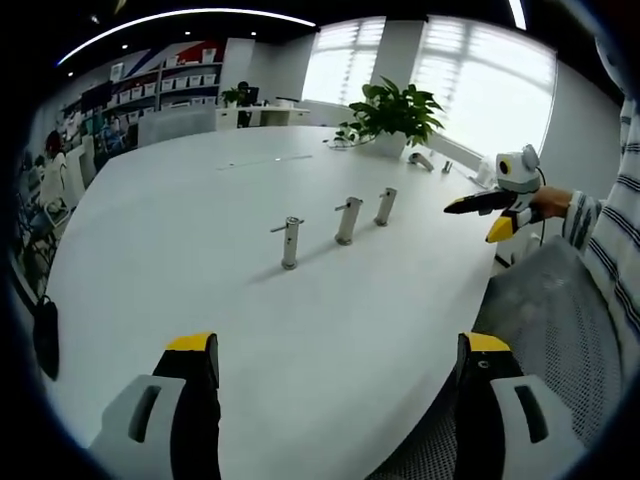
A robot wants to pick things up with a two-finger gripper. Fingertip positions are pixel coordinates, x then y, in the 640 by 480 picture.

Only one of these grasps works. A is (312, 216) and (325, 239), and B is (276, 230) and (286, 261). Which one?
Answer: B

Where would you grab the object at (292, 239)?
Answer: [[264, 249], [307, 237]]

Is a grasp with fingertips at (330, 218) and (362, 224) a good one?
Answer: Yes

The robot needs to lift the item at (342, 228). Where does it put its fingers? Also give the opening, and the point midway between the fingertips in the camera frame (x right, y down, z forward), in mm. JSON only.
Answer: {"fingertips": [[335, 214], [362, 227]], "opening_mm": 42, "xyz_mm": [19, -32, 282]}

